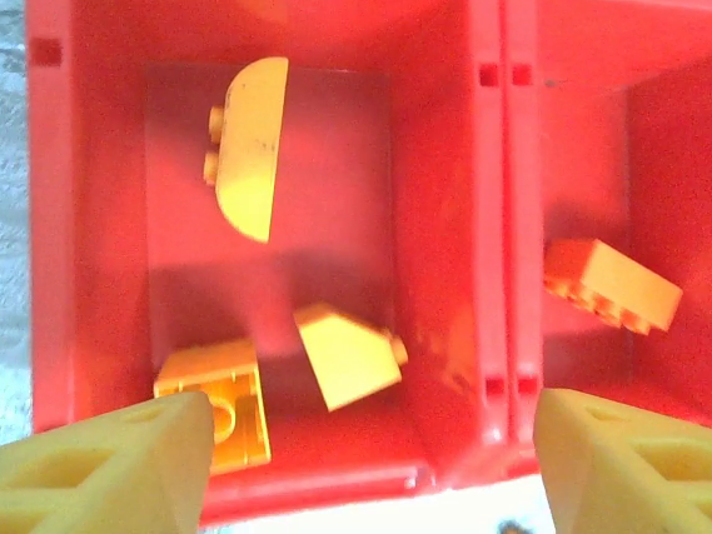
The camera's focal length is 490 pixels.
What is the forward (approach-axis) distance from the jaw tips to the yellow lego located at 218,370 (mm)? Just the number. 52
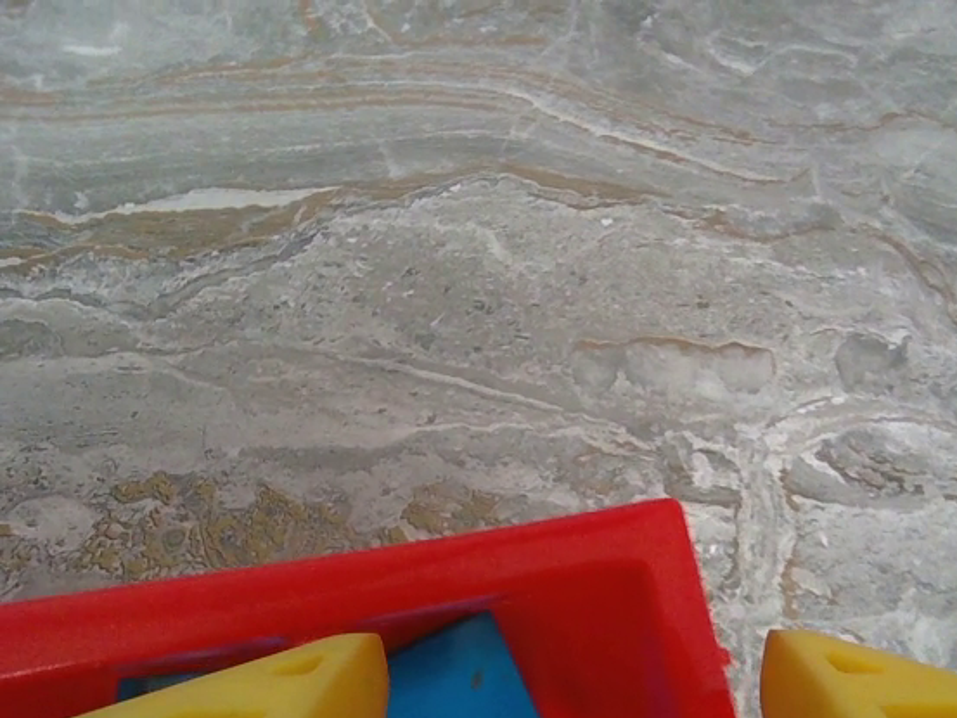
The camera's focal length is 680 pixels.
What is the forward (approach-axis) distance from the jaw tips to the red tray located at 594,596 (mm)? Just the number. 22
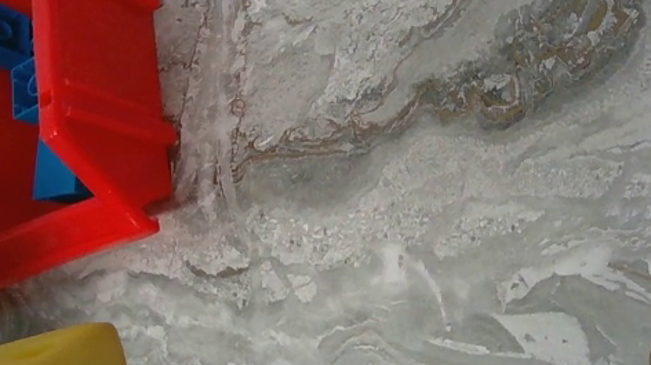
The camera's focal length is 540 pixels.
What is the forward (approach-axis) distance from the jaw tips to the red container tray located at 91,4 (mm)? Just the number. 209
